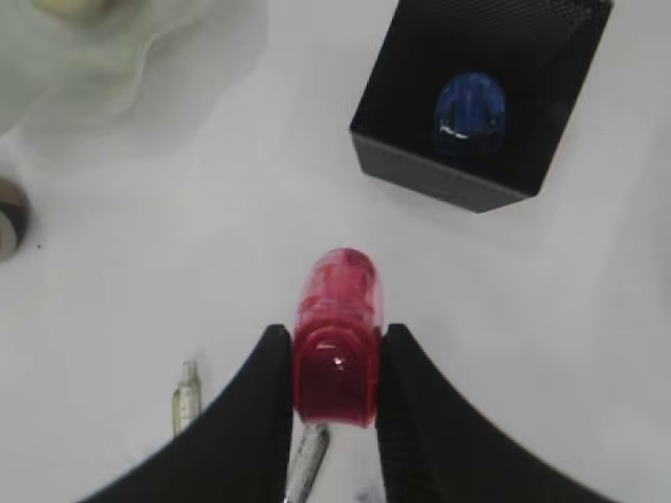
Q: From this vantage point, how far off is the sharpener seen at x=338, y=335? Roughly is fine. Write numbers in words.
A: Eleven centimetres.
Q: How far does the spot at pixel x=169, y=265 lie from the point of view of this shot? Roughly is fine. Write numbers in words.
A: Thirty centimetres.
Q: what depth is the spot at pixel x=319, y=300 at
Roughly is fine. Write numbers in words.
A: Eleven centimetres.
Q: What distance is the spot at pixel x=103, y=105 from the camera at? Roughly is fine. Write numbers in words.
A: Thirty-one centimetres.
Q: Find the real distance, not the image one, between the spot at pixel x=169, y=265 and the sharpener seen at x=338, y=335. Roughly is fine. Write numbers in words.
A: Twenty-two centimetres.
